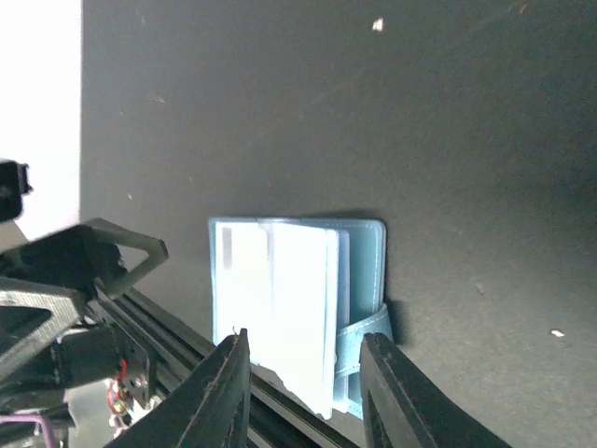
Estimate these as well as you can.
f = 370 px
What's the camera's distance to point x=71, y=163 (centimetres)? Approx. 66.8 cm
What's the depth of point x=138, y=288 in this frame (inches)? Approx. 17.2 in
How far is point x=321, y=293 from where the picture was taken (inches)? Approx. 7.3 in
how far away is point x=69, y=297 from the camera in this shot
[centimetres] Approx. 19.1 cm
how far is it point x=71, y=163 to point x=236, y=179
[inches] Approx. 21.2 in
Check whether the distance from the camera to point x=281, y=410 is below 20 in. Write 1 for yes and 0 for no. 1
